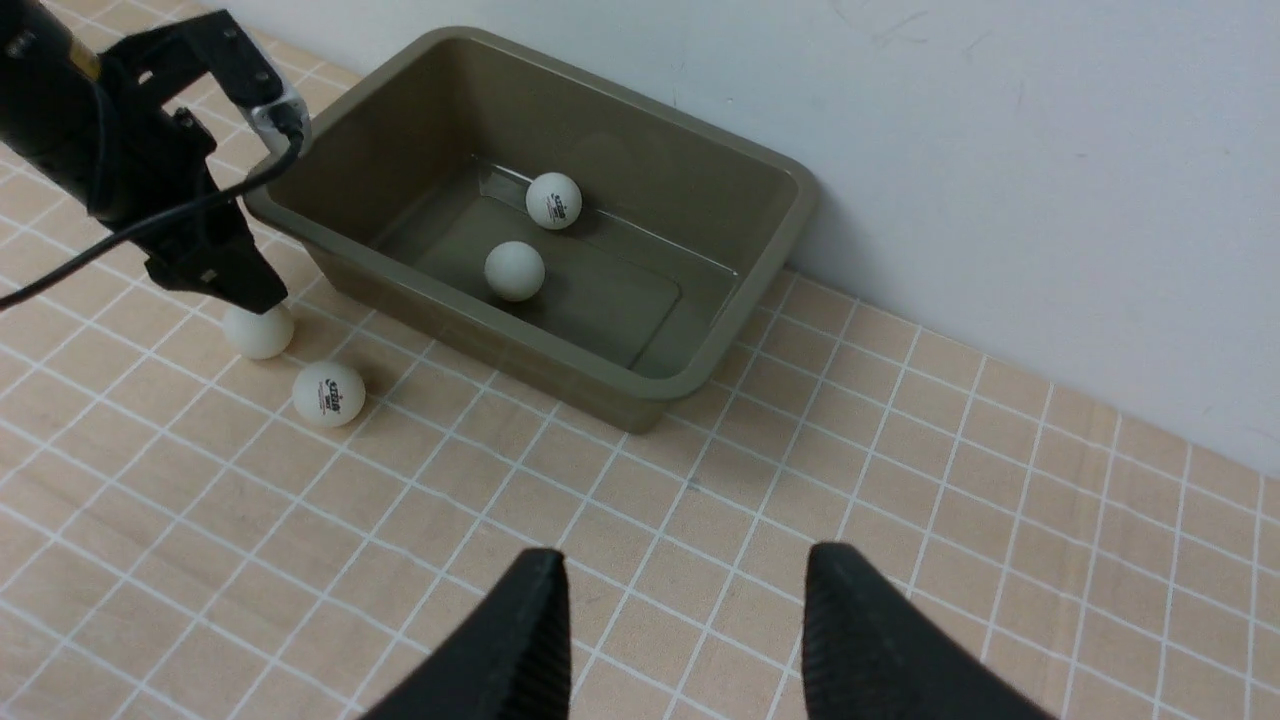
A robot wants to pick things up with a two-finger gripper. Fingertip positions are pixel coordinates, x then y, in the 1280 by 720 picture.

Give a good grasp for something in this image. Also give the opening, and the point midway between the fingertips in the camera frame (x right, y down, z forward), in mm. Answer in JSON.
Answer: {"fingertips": [[283, 403], [376, 427]], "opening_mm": 58, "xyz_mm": [-196, 23, 540]}

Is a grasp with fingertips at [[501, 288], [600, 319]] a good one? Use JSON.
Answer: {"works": false, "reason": "finger_hits_object"}

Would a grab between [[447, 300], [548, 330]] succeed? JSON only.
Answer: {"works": false, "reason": "slips"}

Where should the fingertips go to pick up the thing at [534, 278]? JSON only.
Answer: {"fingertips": [[458, 296], [571, 279]]}

